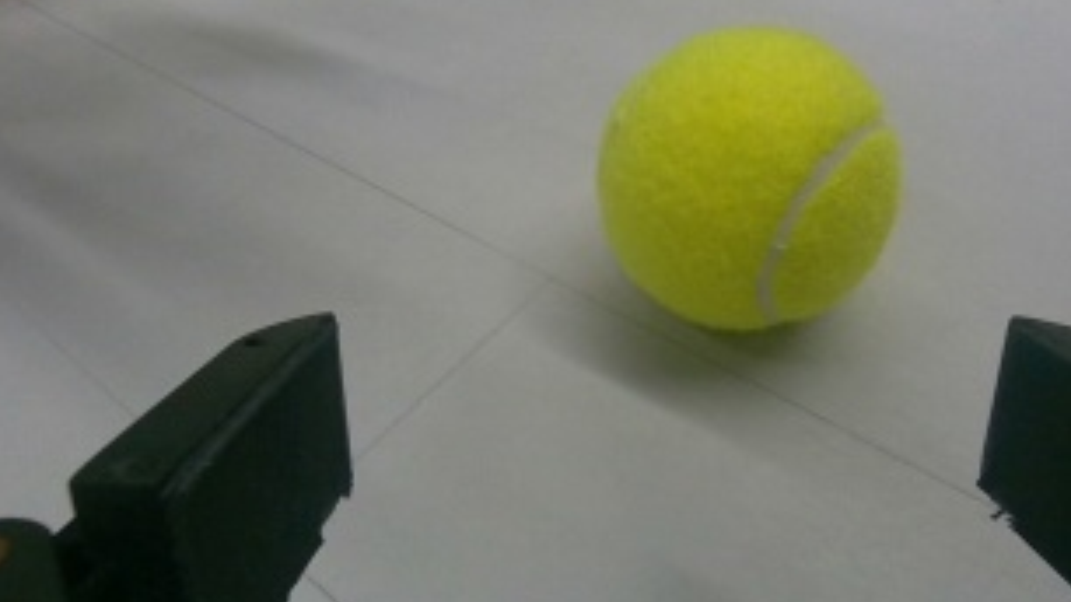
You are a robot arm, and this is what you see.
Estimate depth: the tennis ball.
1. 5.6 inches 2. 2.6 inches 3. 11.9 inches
1
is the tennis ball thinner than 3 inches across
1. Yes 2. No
1
